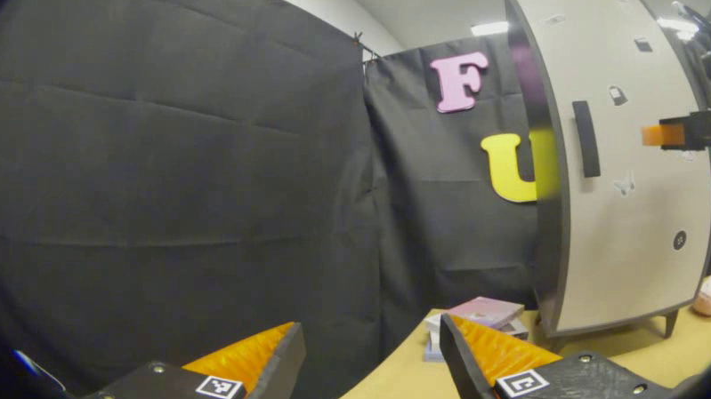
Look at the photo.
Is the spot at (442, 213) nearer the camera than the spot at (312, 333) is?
No.
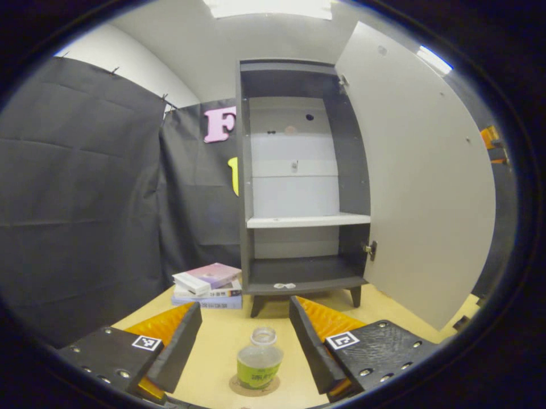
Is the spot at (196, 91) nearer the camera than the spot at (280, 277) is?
No.
